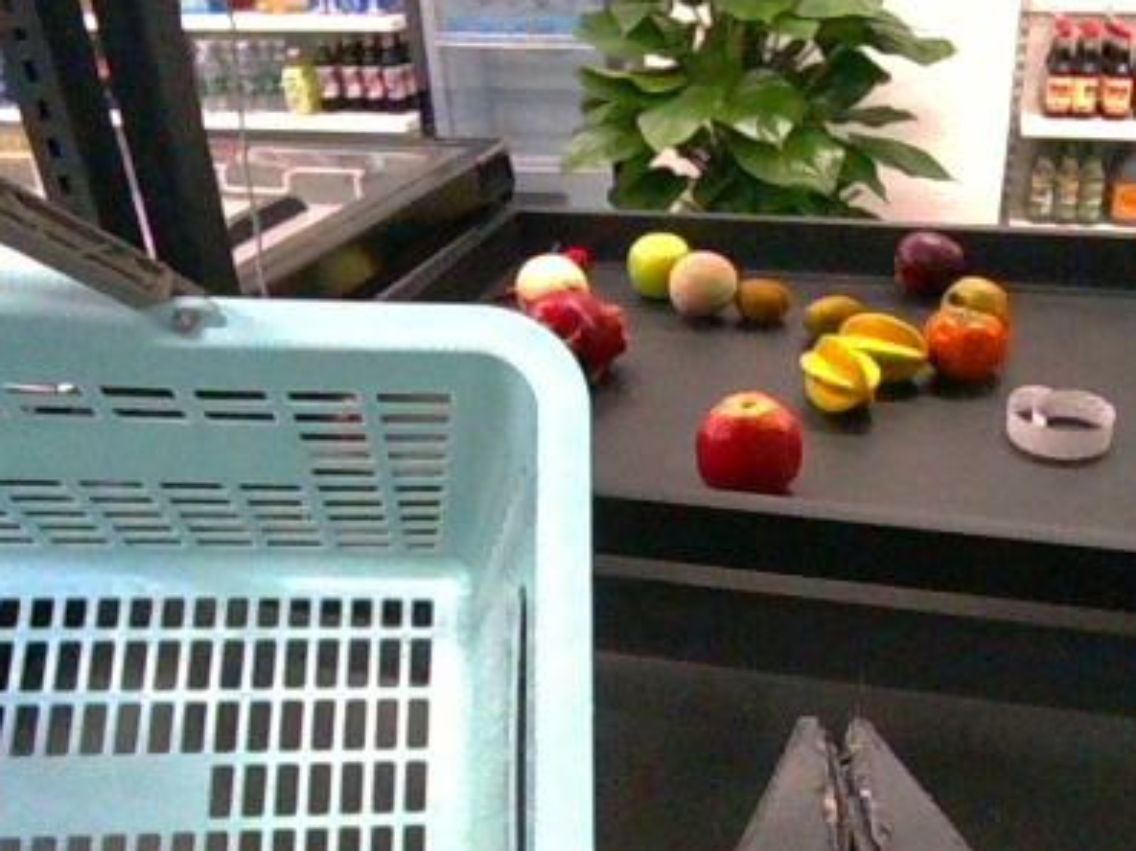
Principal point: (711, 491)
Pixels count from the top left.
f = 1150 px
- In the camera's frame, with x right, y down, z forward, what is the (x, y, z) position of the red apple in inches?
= (1.2, -1.7, 40.6)
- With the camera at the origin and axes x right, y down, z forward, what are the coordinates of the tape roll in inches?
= (13.5, -2.6, 44.8)
